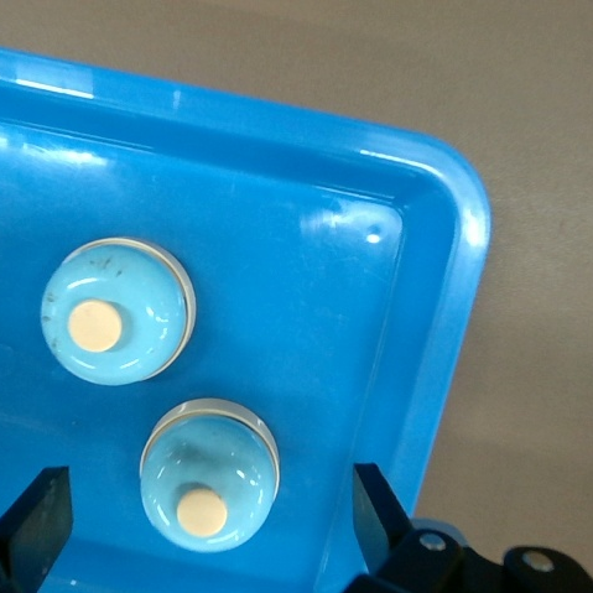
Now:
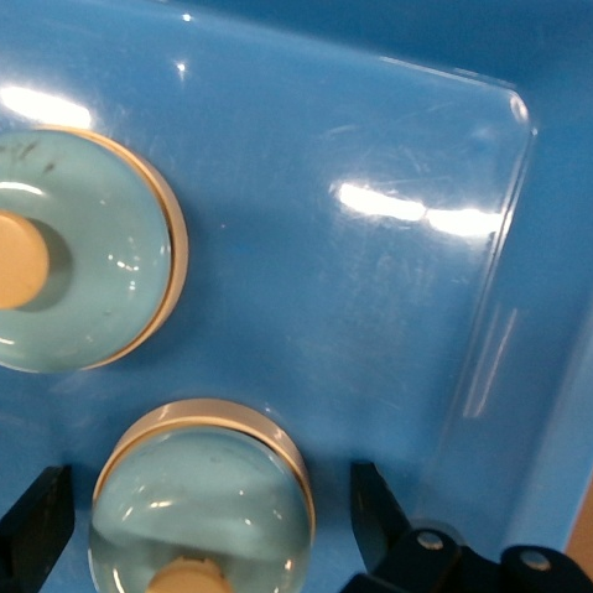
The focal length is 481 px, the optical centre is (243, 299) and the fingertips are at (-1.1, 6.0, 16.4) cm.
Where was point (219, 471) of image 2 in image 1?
[217, 440]
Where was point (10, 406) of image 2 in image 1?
[86, 406]
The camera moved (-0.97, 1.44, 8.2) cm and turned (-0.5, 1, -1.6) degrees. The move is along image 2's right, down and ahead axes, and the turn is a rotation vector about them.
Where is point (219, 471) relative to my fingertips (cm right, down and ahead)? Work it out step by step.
Same point in image 1: (217, 440)
Lens distortion: small
Corrected for the turn = (217, 440) rotated by (0.5, -1, 1.6) degrees = (205, 435)
Parallax in y = 435 - 471 = -36 px
Pixels from centre = 435 - 299 = 136 px
Depth = (focal length * move down - pixels from centre * move ahead) / parallax = (481 * 1.44 - 136 * 8.2) / (-36) = (692.64 - 1115.2) / (-36) = -422.56 / (-36) = 11.7 cm
Right of the camera = (x - centre x) * depth / focal length = (219 - 243) * 11.7 / 481 = -0.6 cm
Down from the camera = (y - centre y) * depth / focal length = (471 - 299) * 11.7 / 481 = 4.2 cm
From the fingertips = (right, down, depth) - fingertips = (-0.6, 4.2, 11.7) - (-1.1, 6.0, 16.4) = (0.5, -1.8, -4.7) cm
Between the fingers? no
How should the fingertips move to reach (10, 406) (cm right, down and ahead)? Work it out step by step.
Same point in image 1: (86, 406)
Lens distortion: small
Corrected for the turn = (86, 406) rotated by (0.5, -1, 1.6) degrees = (74, 398)
Parallax in x = 74 - 10 = 64 px
Pixels from centre = 74 - 243 = -169 px
Depth = (focal length * move right - pixels from centre * move ahead) / parallax = (481 * (-0.97) - (-169) * 8.2) / 64 = (-466.57 - (-1385.8)) / 64 = 919.23 / 64 = 14.4 cm
Right of the camera = (x - centre x) * depth / focal length = (10 - 243) * 14.4 / 481 = -7.0 cm
Down from the camera = (y - centre y) * depth / focal length = (406 - 299) * 14.4 / 481 = 3.2 cm
From the fingertips = (right, down, depth) - fingertips = (-7.0, 3.2, 14.4) - (-1.1, 6.0, 16.4) = (-5.9, -2.8, -2.0) cm
Between the fingers? no
